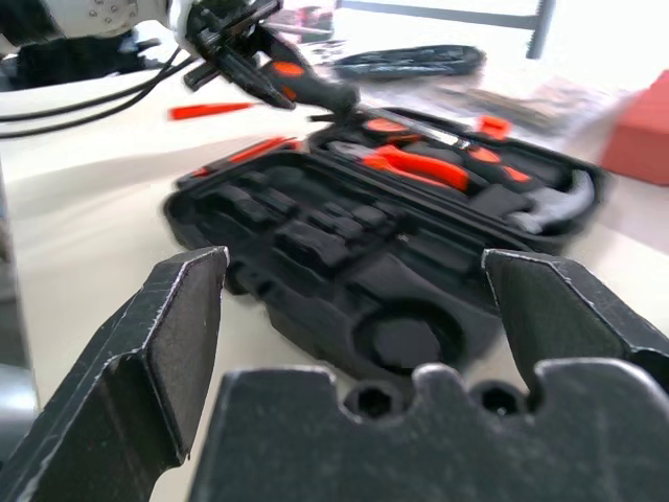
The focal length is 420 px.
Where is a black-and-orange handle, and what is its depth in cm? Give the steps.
Location: (298, 83)
Endpoints: (302, 104), (315, 73)
Size in pixels = √((315 - 302)² + (104 - 73)²) = 34 px
Physical size ≈ 2.6 cm
Depth = focal length × physical size / size in pixels = 420 × 2.6 / 34 = 32.1 cm
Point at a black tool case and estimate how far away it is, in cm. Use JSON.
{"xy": [359, 256], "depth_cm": 27.3}
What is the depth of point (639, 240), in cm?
31.5
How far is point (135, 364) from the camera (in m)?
0.058
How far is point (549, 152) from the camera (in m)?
0.364
